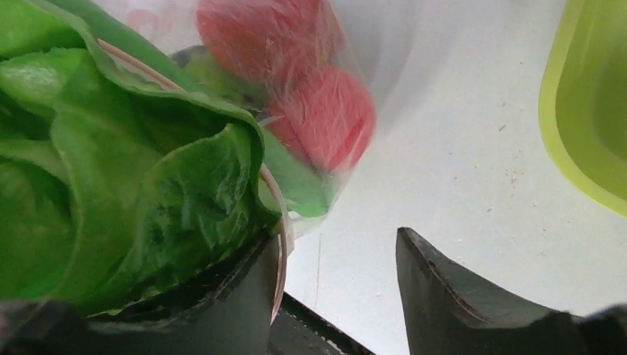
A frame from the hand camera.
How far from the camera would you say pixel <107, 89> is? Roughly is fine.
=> around 4in
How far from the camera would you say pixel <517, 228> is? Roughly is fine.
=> around 11in
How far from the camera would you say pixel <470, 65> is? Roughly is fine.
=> around 12in
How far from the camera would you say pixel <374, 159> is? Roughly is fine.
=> around 13in
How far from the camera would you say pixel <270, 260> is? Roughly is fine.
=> around 5in
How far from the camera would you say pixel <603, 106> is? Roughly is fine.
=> around 10in
